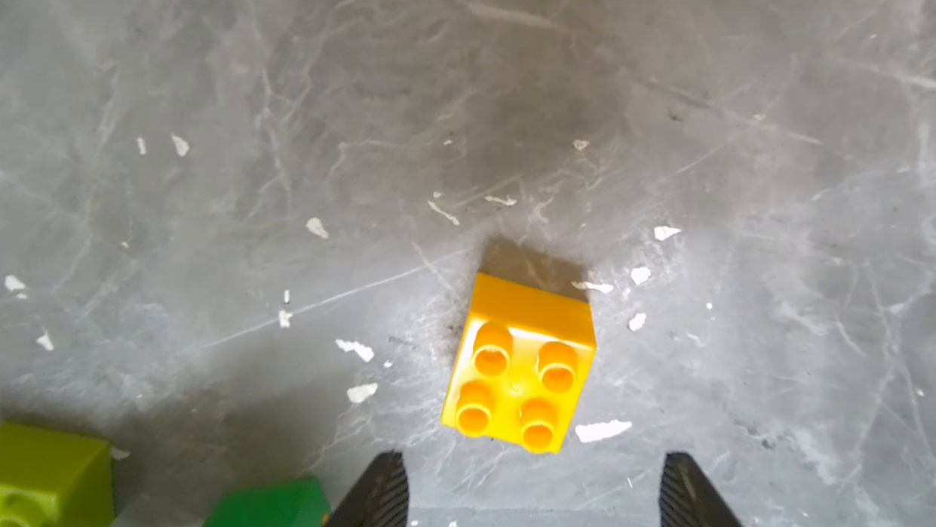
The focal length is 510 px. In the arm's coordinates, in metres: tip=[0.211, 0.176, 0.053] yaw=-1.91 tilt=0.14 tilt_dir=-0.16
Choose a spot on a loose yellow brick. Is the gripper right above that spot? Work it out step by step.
Loose yellow brick: pixel (519, 362)
Spot straight below the gripper: (530, 367)
Offset right in the picture ≈ -0.003 m
Offset up in the picture ≈ 0.001 m
Picture right, in the arm's axes = (cos(yaw), sin(yaw)) = (cos(-1.91), sin(-1.91)) = (-0.333, -0.943)
Picture up, in the arm's axes = (-sin(yaw), cos(yaw)) = (0.943, -0.333)
Move = offset right × picture right + offset up × picture up = -0.003 × (-0.333, -0.943) + 0.001 × (0.943, -0.333) = (0.002, 0.002) m
Target = tip + move = (0.211, 0.176) + (0.002, 0.002) = (0.213, 0.178) m
Length of the move = √(0.002² + 0.002²) = 0.003 m
Lined up (within 0.02 m)? 0.003 < 0.02, so yes
